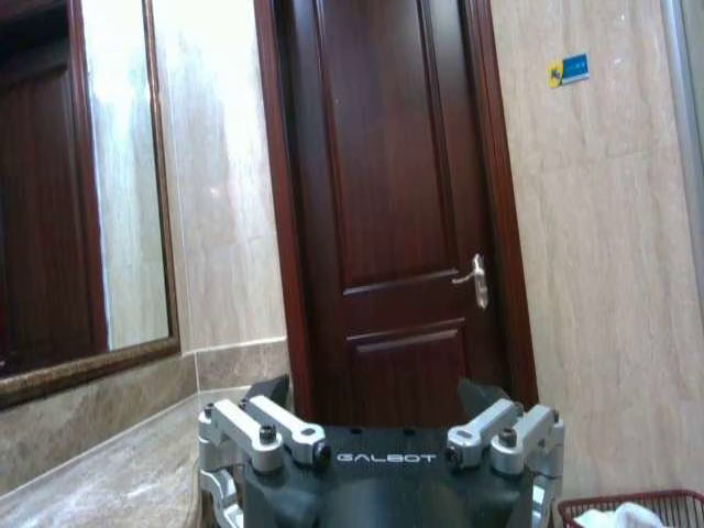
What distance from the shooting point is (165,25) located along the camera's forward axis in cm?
146.4

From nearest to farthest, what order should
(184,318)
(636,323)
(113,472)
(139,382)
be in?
(113,472), (139,382), (636,323), (184,318)

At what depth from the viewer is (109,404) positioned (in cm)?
95.8

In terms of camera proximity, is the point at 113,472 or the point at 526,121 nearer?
the point at 113,472

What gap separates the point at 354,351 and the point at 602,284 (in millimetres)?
869

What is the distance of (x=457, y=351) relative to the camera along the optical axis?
1321 millimetres

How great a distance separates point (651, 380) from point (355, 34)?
1.39 metres

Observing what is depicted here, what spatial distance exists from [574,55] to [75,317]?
2.10 m

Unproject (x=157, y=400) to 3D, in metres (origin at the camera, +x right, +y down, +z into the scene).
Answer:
(-0.642, 0.321, 1.127)

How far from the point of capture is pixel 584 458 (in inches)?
45.18

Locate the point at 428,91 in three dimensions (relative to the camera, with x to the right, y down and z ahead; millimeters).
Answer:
(272, -509, 1371)

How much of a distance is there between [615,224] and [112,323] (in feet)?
6.11

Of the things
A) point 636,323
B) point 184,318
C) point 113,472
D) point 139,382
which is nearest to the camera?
point 113,472

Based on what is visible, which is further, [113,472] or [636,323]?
[636,323]

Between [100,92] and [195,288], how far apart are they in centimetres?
74.5

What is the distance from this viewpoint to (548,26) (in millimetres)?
1221

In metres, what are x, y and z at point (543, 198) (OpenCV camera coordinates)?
(0.631, -0.175, 1.201)

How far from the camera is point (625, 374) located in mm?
1142

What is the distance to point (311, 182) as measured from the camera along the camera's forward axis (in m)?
1.43

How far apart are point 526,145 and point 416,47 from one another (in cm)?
50.9

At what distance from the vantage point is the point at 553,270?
1.19 meters

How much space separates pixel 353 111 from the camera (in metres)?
1.42

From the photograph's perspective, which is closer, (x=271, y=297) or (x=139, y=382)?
(x=139, y=382)
